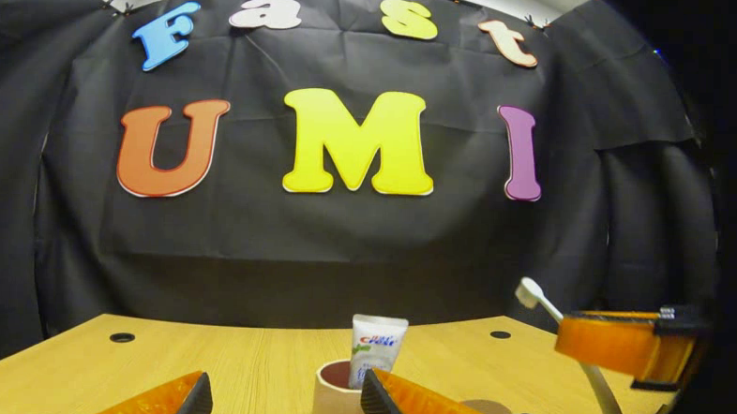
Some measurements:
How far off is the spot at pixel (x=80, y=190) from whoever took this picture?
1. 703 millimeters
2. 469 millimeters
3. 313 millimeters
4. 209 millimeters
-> 2.
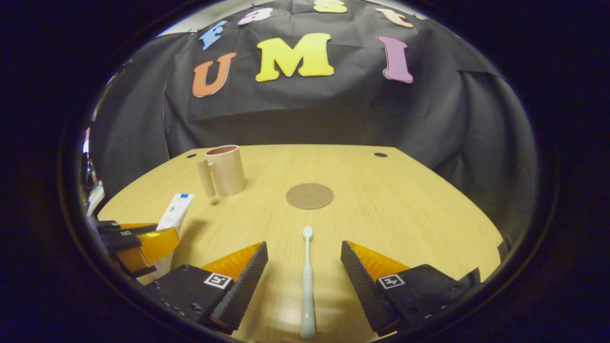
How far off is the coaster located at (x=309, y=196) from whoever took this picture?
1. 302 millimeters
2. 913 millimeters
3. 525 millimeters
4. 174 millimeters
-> 1.
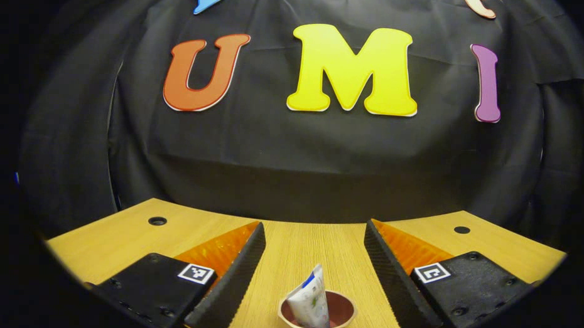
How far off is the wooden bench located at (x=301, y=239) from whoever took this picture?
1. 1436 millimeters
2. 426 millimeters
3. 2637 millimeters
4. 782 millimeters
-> 2.
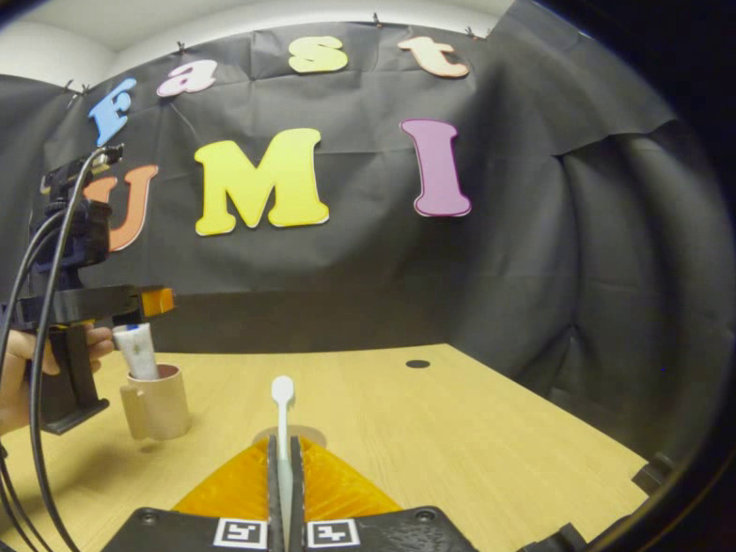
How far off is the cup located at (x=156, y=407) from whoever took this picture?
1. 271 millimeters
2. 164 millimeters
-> 1.
